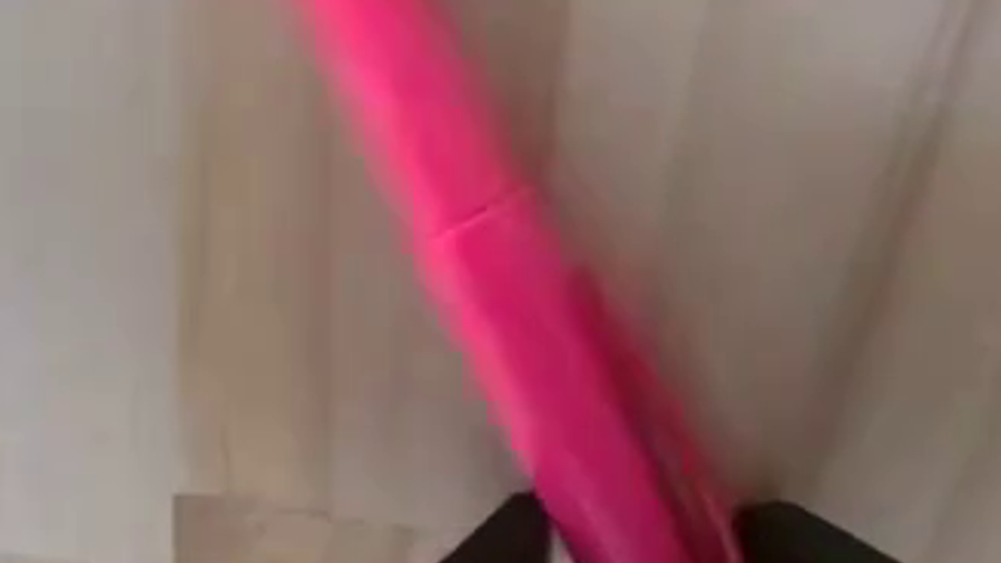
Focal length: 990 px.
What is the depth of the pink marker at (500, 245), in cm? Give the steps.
Actual span ≈ 1.2 cm
Edge pixels: (427, 284), (551, 218)
Span in pixels = √((551 - 427)² + (284 - 218)²) = 140 px
Distance = focal length × actual span / span in pixels = 990 × 1.2 / 140 = 8.5 cm
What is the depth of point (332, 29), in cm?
7.4
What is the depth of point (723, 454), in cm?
9.3
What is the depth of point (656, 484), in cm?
8.9
